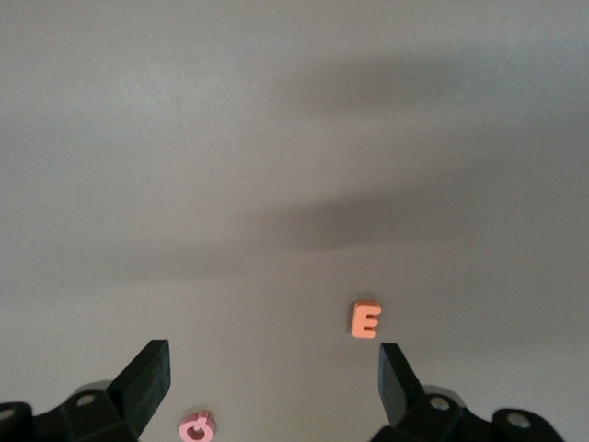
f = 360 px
how far away is pixel (52, 328) from the camera in this shot Answer: 312 mm
So how far away from us is pixel (185, 419) in this picture? Answer: 344 mm
Kindly provide the distance between pixel (435, 34) and pixel (52, 328). Answer: 384 mm
So how far away from us is pixel (213, 140) in this picture? Answer: 257 mm
From the camera's point of view, is pixel (216, 43) more than 160 mm away? Answer yes or no. Answer: Yes
If you measured straight from pixel (14, 286) to pixel (213, 140) with a ruler, what would you get? Answer: 215 mm
Estimate depth: pixel (551, 17). Answer: 230 mm
